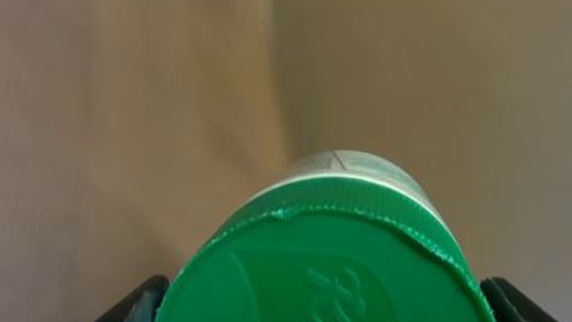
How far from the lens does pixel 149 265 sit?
0.879 feet

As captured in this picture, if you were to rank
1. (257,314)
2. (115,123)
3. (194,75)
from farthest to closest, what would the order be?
(194,75) > (115,123) > (257,314)

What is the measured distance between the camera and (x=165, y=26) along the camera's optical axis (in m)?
0.378

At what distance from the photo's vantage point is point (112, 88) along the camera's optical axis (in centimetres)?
31.4

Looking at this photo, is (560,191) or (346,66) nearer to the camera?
(560,191)

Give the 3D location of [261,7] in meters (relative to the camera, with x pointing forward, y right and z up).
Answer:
(0.499, -0.026, 0.176)

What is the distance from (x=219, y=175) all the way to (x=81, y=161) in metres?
0.094

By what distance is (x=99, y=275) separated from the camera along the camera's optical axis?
0.248 metres

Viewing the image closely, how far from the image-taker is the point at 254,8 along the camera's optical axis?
19.12 inches

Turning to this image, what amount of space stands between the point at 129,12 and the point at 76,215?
0.180 m

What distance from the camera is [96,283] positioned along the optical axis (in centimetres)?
24.5

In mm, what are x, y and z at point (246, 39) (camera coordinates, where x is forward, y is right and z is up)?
(445, -38, 123)

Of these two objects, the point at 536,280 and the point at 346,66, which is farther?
the point at 346,66

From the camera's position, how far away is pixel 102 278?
0.249 metres

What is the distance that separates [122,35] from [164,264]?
0.583 feet

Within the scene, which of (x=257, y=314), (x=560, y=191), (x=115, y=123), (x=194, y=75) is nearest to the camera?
(x=257, y=314)

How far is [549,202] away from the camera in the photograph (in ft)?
0.786

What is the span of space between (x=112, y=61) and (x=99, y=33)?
2.5 cm

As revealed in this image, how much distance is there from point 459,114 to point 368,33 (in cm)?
14.5

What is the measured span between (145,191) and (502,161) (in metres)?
0.229

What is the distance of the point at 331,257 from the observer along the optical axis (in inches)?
2.89

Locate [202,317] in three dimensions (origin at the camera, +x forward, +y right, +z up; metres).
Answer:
(0.077, -0.014, -0.026)

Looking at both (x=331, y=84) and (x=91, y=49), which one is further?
(x=331, y=84)
